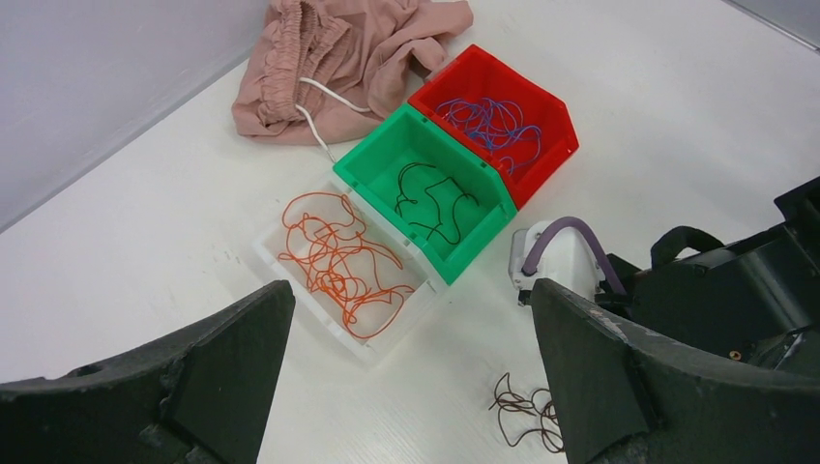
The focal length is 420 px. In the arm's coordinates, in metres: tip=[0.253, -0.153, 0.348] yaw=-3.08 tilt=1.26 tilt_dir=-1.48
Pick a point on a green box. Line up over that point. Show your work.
Green box: at (451, 202)
Where the gripper would land: (439, 361)
Error right in the image ~ 0.019 m
Error up in the image ~ 0.192 m
Image right, in the arm's axes = (cos(yaw), sin(yaw)) = (cos(-3.08), sin(-3.08)) = (-0.998, -0.062)
Image up, in the arm's axes = (-sin(yaw), cos(yaw)) = (0.062, -0.998)
Move = error right * image right + error up * image up = 0.019 * (-0.998, -0.062) + 0.192 * (0.062, -0.998) = (-0.007, -0.193) m
Target = tip + move = (0.253, -0.153) + (-0.007, -0.193) = (0.246, -0.346) m
Distance to move = sqrt((-0.007)**2 + (-0.193)**2) = 0.193 m
Lined up already (within 0.02 m)? 0.193 >= 0.02, so no
